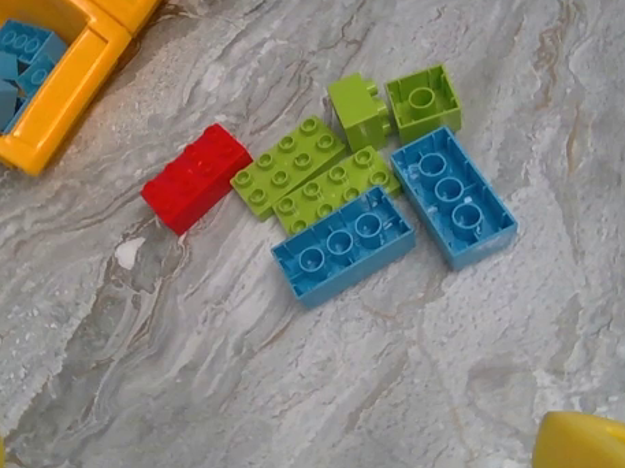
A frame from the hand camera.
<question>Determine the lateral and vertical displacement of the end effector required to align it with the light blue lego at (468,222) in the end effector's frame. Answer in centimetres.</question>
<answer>9.6 centimeters to the right; 3.0 centimeters down.</answer>
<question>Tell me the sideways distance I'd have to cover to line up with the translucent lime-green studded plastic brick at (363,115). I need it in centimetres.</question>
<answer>5.0 centimeters to the right.</answer>
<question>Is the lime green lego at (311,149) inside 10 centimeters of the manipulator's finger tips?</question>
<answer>No.</answer>
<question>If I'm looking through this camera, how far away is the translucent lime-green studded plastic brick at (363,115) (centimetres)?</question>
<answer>27.7 centimeters.</answer>
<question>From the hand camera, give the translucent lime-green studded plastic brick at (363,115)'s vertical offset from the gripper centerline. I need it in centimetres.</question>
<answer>1.0 centimeters up.</answer>
